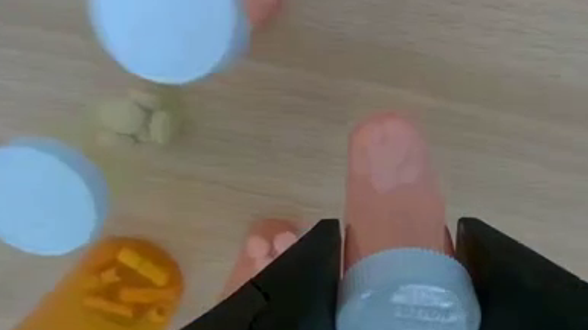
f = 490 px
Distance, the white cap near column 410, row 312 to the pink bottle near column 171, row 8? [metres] 0.067
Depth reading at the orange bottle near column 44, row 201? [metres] 0.111
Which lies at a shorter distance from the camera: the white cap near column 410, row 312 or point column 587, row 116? white cap near column 410, row 312
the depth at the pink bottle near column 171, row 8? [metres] 0.088
